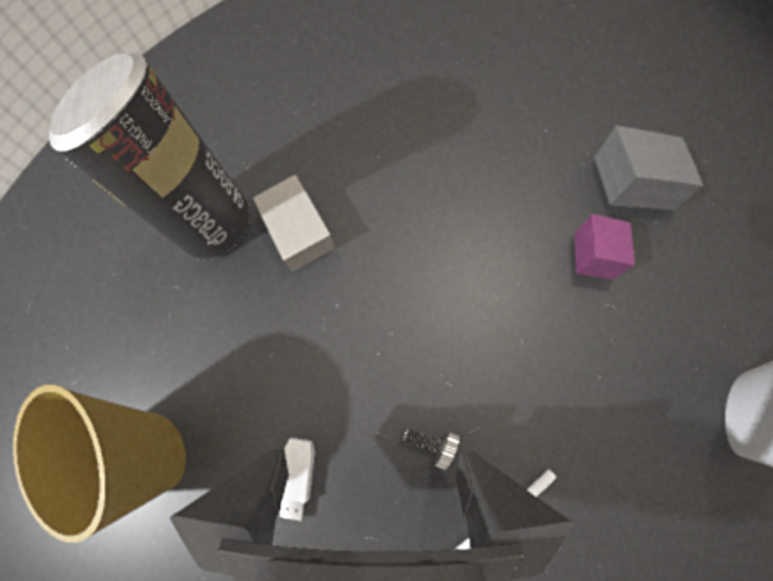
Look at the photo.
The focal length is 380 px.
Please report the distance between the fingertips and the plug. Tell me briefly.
The plug sits 0.053 m from the gripper's fingertips.
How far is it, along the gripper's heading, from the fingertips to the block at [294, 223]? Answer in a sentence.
Looking down the gripper's axis, the fingertips are behind the block at [294, 223] by 0.094 m.
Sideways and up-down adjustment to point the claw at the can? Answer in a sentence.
Aligning the claw with the can in the end effector's frame takes 0.094 m to the left and 0.132 m up.
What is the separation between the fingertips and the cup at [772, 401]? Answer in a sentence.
From the fingertips, the distance to the cup at [772, 401] comes to 0.240 m.
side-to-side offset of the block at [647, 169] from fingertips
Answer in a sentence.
I need to move sideways to line up with the block at [647, 169], and the move is 0.170 m to the right.
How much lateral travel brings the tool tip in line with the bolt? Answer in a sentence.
Seen from the wrist camera, the bolt is offset from the fingertips by 0.032 m to the right.
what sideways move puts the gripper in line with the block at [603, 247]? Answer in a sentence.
Taken left-right from the claw, the block at [603, 247] is located 0.128 m to the right.
